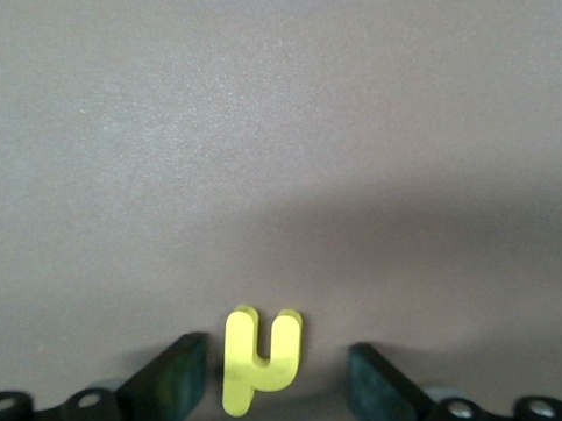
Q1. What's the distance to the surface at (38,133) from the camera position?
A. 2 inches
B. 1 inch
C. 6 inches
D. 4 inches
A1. C.

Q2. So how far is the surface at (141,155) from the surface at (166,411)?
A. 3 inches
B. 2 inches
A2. A.

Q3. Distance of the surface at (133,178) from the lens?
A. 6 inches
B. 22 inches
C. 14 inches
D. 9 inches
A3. A.

